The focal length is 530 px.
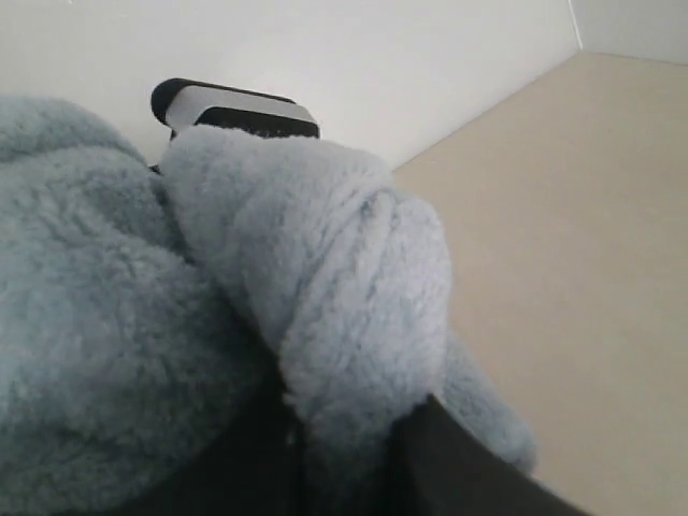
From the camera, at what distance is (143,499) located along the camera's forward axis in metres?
0.061

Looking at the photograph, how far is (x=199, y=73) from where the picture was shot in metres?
0.604

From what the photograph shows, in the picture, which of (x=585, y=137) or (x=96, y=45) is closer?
(x=96, y=45)

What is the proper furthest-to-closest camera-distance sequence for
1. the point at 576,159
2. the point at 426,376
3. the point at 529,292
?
the point at 576,159, the point at 529,292, the point at 426,376

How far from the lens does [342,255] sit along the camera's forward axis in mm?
89

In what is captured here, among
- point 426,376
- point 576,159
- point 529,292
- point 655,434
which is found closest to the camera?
point 426,376

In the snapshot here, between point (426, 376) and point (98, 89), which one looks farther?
point (98, 89)

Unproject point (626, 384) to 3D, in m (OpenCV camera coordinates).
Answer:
(0.231, 0.119, 0.435)

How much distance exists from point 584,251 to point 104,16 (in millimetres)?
550

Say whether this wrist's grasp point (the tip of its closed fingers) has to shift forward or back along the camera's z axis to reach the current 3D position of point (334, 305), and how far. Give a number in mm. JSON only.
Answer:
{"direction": "back", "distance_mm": 34}

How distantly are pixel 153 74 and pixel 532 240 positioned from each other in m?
0.459

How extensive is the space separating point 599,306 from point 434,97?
1.222ft

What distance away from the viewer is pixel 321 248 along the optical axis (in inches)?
3.53

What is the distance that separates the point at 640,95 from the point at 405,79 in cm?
31.4

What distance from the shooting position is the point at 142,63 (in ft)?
1.892

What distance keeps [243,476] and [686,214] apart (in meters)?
0.593

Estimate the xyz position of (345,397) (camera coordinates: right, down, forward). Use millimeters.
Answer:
(0, 25, 83)

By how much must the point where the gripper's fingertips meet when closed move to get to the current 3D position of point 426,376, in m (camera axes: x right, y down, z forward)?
(0.014, -0.009, -0.032)

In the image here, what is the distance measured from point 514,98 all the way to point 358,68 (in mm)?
305

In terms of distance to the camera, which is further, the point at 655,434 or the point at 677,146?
the point at 677,146

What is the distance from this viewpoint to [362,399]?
83 millimetres

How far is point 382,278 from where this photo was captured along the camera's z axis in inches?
3.48

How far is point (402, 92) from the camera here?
2.356 feet

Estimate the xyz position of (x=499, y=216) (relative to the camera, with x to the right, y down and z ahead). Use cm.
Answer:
(19.2, -2.6, 64.9)

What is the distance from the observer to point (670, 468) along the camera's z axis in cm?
37.5

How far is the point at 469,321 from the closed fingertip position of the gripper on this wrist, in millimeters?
453

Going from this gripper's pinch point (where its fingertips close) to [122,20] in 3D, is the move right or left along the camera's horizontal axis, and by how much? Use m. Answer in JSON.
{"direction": "left", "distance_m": 0.227}
